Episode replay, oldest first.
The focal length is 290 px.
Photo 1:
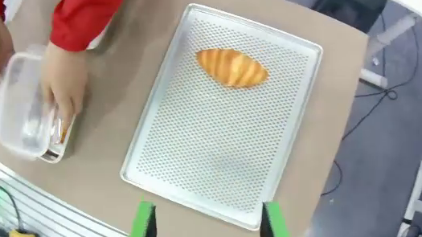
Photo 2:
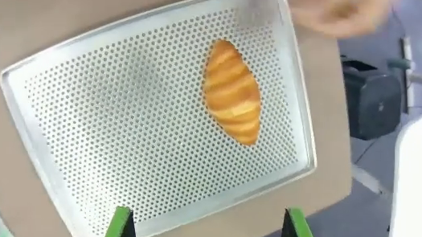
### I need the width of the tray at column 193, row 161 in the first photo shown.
The span of the tray at column 193, row 161 in the first photo shown from edge to edge is 30.8 centimetres.

